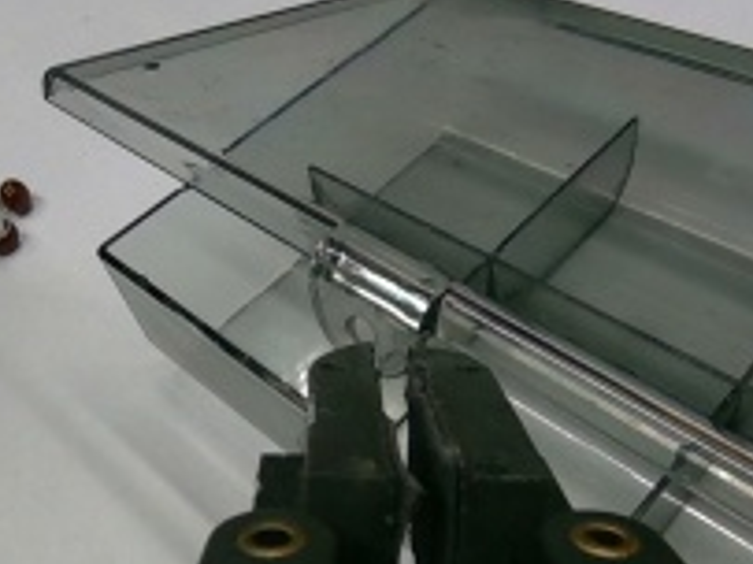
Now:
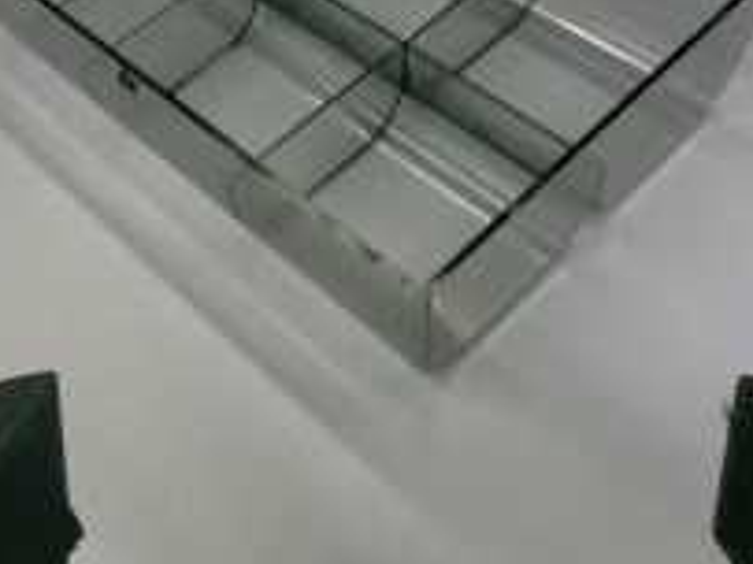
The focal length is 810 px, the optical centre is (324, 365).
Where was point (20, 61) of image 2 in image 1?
[191, 390]
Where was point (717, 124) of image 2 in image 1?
out of view
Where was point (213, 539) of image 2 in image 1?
out of view
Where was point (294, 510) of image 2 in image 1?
out of view
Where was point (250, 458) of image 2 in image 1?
out of view
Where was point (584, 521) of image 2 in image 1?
out of view
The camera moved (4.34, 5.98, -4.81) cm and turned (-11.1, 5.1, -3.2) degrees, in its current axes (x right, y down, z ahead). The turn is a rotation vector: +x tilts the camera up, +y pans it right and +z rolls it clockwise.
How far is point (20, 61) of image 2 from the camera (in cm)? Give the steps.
In image 1: (191, 390)
Lens distortion: small
Corrected for the turn = (191, 390) rotated by (11.1, -5.1, 3.2) degrees = (116, 221)
Shift in y = 221 - 61 = 160 px
Pixels from centre = 221 - 365 = -144 px
Depth = (focal length * move down - pixels from centre * move ahead) / shift = (810 * 5.98 - (-144) * (-4.81)) / 160 = (4843.8 - 692.64) / 160 = 4151.16 / 160 = 25.9 cm
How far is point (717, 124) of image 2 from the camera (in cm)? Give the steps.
In image 1: out of view, so can't triangulate
Depth by eye ≈ 21.6 cm
